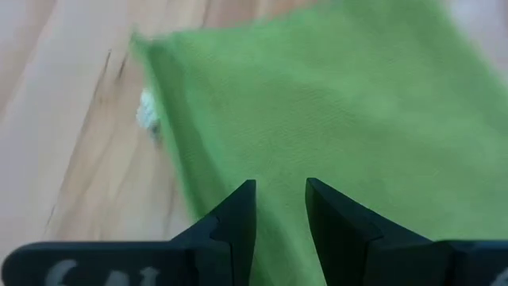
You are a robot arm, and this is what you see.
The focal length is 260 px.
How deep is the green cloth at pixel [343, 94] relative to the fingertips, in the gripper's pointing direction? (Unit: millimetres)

~60 mm.

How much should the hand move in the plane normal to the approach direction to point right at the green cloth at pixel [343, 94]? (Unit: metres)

Right by 0.042 m / up by 0.032 m.

